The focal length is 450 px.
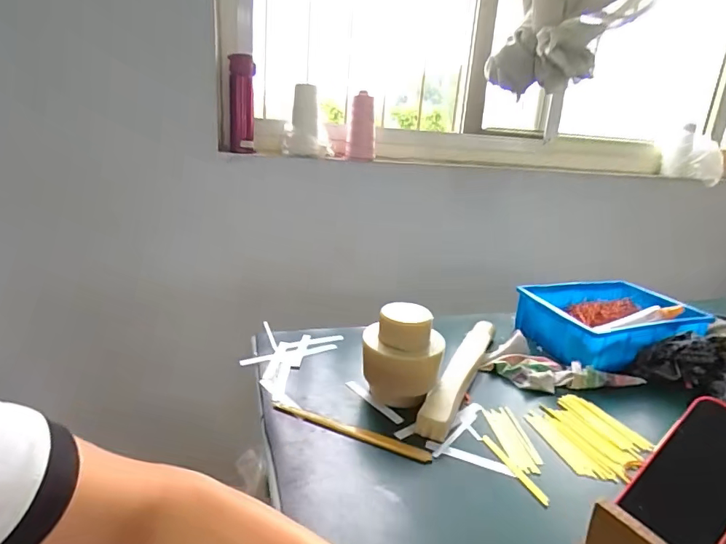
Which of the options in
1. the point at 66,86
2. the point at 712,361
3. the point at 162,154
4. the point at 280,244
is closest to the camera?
the point at 712,361

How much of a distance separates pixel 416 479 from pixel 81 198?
6.050ft

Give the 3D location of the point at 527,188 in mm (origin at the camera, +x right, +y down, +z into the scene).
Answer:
(533, -272, 1465)

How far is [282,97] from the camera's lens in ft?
3.422

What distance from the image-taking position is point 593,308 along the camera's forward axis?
85.7 centimetres

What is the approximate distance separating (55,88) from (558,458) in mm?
1665

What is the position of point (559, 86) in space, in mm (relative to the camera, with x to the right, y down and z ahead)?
(461, -437, 1062)

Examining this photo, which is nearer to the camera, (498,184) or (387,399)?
(387,399)

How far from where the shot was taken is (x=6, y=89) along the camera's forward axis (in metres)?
1.437

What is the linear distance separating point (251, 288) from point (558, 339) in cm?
146.7

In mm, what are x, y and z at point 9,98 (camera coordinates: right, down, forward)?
(-1190, -585, 1523)

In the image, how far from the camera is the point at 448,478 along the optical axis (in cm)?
50.4

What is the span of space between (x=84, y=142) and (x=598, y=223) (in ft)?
6.076

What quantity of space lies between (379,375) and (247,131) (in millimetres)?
699

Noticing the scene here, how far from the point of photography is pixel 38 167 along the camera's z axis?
1.739 meters

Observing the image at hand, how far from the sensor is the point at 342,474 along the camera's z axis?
496 millimetres

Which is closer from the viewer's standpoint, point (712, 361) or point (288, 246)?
point (712, 361)

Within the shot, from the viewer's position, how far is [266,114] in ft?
3.642

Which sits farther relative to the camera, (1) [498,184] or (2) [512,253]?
(2) [512,253]

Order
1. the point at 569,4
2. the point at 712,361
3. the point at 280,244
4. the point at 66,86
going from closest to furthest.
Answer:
the point at 712,361, the point at 569,4, the point at 66,86, the point at 280,244

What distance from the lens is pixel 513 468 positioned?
0.520 m

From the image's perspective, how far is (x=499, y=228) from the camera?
1647 mm

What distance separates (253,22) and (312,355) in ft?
2.264
